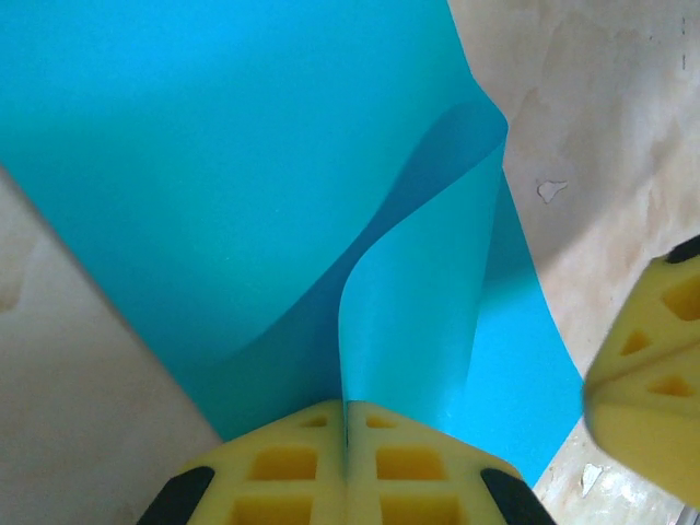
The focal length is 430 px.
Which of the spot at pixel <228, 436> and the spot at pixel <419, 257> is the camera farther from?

the spot at pixel <419, 257>

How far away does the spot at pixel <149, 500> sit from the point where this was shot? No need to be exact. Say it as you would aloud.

seventy-five millimetres

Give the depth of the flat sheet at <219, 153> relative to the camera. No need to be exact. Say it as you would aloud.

seventy-six millimetres

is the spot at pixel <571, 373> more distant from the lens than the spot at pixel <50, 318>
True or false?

true

